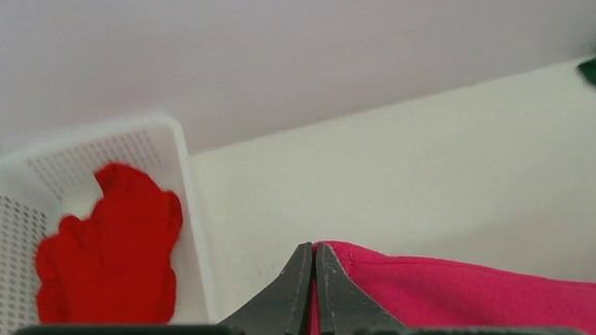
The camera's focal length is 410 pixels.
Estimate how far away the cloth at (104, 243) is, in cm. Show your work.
True size ≈ 17.5 cm
Edges: (41, 243), (174, 243)
Size in pixels = 174 − 41 = 133 px
Depth = focal length × true size ÷ size in pixels = 410 × 17.5 ÷ 133 = 53.9 cm
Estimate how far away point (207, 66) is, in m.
0.519
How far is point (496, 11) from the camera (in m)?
0.578
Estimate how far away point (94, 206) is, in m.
0.587
